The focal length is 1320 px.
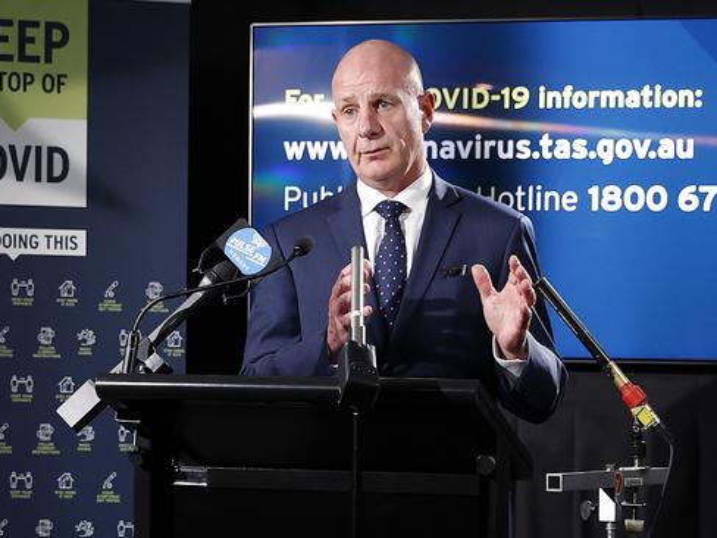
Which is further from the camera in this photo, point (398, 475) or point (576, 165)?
point (576, 165)

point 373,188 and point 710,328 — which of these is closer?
point 373,188

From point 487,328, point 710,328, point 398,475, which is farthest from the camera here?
point 710,328

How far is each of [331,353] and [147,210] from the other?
2.40 m

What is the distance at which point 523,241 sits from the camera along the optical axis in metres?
3.60

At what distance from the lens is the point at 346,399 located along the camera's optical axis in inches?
71.0

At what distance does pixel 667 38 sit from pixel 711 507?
66.9 inches

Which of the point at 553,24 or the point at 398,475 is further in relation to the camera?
the point at 553,24

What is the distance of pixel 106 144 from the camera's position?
501cm

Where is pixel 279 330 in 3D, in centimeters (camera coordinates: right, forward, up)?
(-20, 334, -15)

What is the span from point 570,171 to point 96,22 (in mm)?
1873

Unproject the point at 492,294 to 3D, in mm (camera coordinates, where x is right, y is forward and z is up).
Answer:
(285, 2798, -55)

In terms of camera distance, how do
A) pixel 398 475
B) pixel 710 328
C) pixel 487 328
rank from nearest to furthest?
pixel 398 475, pixel 487 328, pixel 710 328

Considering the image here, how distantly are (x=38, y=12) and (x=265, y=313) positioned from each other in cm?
217

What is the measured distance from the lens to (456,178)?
475 cm

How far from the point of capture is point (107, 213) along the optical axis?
5014 mm

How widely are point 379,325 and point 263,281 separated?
0.33 m

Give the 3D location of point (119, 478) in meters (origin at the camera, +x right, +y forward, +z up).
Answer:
(-0.90, 5.01, -0.79)

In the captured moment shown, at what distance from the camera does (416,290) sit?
3506 millimetres

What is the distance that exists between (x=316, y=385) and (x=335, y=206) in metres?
2.10

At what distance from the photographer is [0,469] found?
497cm

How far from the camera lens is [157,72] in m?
5.03

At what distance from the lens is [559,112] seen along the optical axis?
4.75 metres
